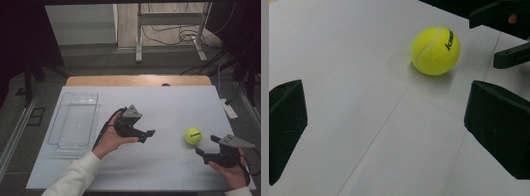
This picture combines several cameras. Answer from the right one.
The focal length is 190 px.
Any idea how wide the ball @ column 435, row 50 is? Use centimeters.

6.3

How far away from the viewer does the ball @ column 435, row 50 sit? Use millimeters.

245

